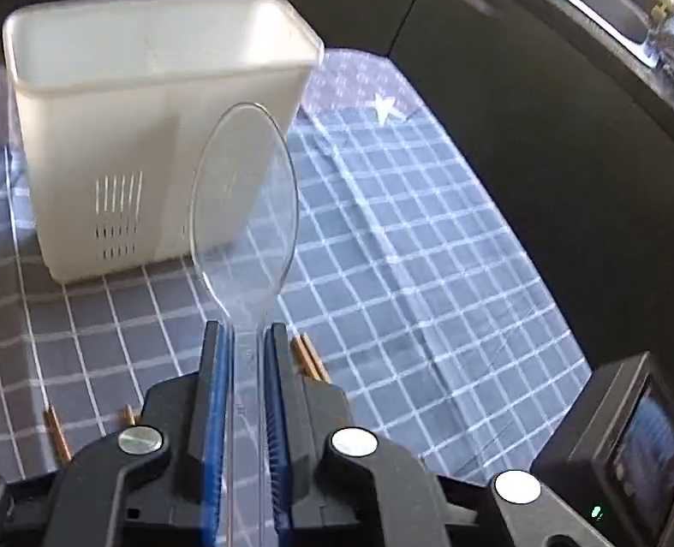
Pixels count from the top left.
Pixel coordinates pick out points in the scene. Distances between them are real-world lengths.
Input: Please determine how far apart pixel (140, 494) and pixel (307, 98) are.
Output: 43.4 cm
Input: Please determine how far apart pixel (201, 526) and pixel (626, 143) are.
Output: 83.6 cm
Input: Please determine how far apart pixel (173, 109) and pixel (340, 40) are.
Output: 86.2 cm
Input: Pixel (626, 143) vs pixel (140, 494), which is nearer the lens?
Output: pixel (140, 494)
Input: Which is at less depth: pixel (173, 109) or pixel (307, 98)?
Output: pixel (173, 109)
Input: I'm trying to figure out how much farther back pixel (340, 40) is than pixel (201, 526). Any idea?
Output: 90.7 cm
